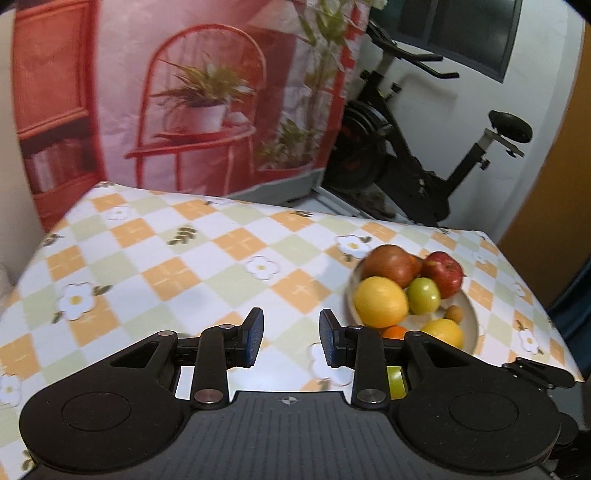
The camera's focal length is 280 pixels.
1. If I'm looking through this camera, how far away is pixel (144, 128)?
around 59.9 centimeters
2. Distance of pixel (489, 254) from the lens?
around 49.9 centimeters
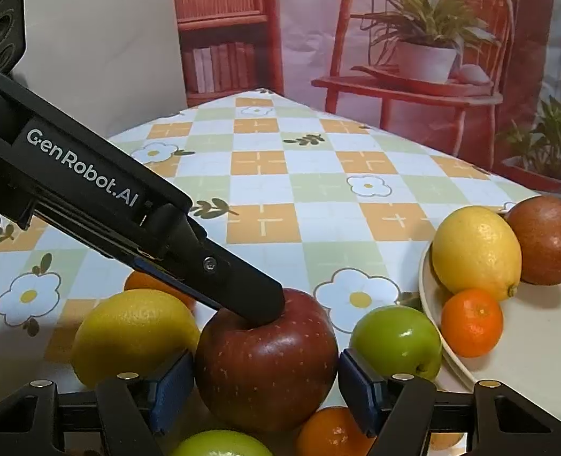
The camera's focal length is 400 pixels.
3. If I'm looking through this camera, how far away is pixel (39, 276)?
around 26.2 centimeters
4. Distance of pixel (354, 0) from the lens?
around 71.7 centimeters
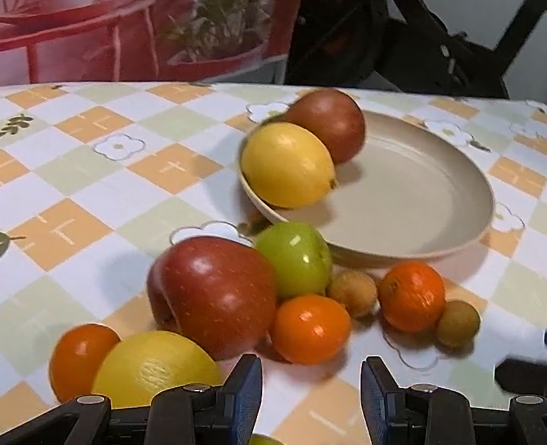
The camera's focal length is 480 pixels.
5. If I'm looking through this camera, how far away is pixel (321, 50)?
around 142.5 centimeters
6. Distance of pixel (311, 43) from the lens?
around 142.2 centimeters
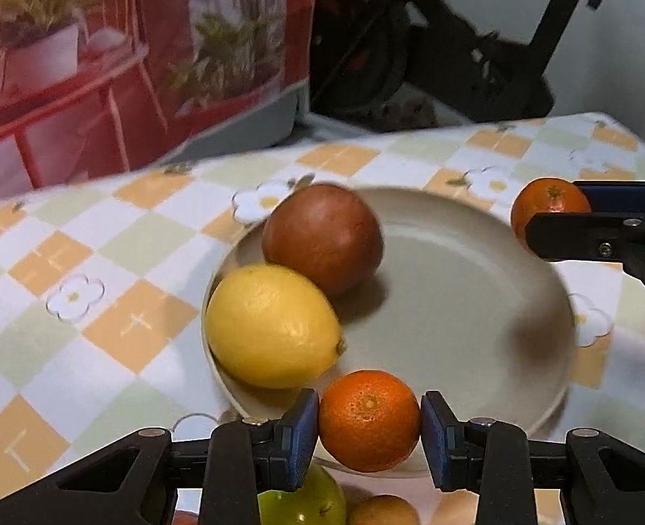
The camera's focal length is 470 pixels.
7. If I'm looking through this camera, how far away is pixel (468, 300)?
around 26.5 centimeters
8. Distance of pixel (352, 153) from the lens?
around 40.4 centimeters
